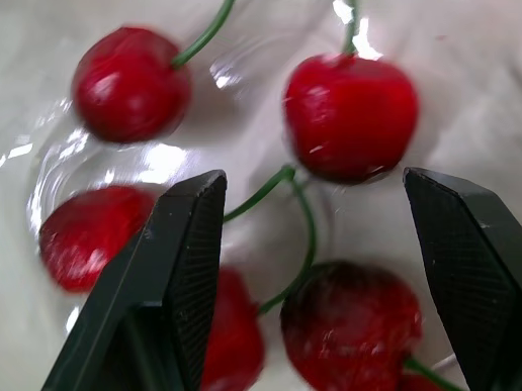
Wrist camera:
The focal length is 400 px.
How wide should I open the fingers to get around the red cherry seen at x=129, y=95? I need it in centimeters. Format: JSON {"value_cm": 2.6}
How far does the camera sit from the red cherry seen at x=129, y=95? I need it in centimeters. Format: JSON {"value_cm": 9.4}
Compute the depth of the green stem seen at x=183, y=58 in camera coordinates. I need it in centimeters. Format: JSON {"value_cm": 10.2}
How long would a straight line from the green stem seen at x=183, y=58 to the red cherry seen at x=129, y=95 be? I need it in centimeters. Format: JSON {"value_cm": 1.7}
